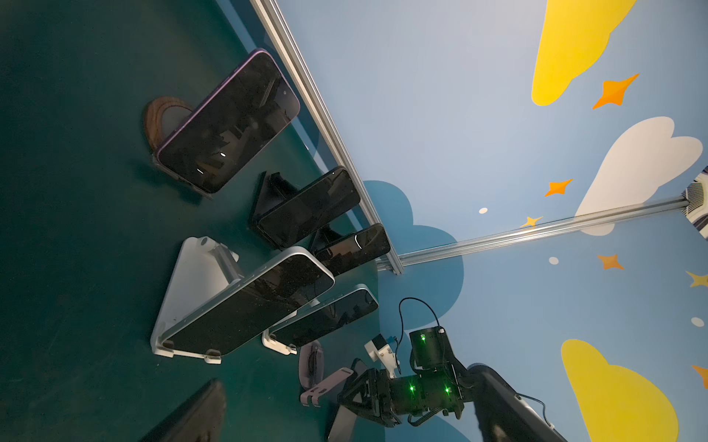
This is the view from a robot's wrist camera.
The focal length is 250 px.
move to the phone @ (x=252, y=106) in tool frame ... 95 mm to the left, 84 mm up, 205 mm forward
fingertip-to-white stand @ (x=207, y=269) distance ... 229 mm
